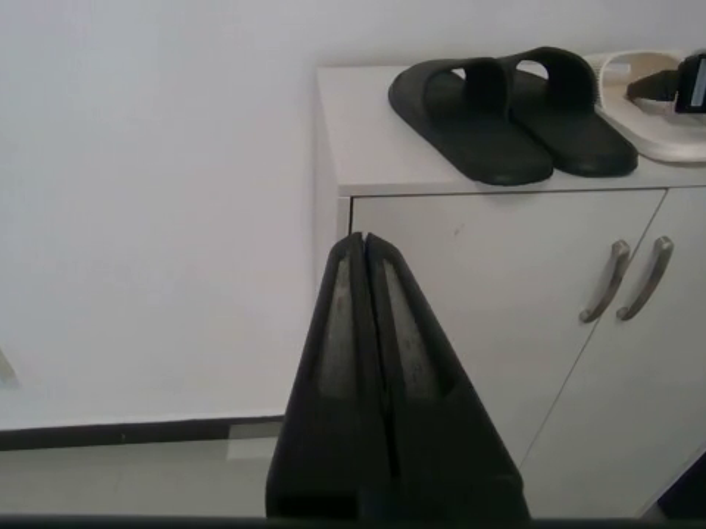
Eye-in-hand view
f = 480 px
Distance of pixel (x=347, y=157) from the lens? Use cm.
33 centimetres

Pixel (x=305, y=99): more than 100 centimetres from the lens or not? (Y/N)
N

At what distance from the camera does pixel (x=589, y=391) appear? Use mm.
513 millimetres

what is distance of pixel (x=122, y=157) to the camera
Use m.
0.55 metres

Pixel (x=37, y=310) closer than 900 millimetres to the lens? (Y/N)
Y

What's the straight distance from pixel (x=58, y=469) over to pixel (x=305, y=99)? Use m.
0.80 metres

